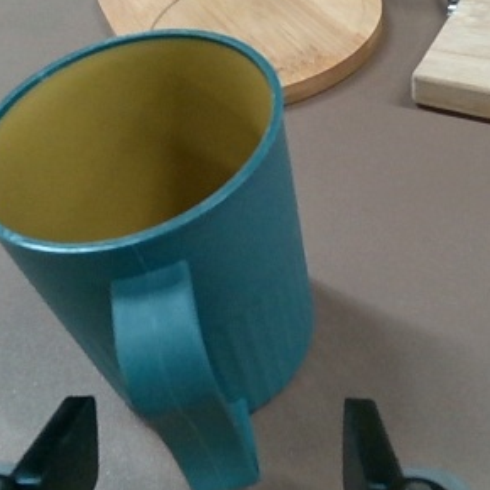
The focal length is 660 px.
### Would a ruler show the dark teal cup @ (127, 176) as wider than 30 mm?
yep

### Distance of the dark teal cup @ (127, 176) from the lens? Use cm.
roughly 22.7 cm

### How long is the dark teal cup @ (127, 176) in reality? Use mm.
roughly 118 mm

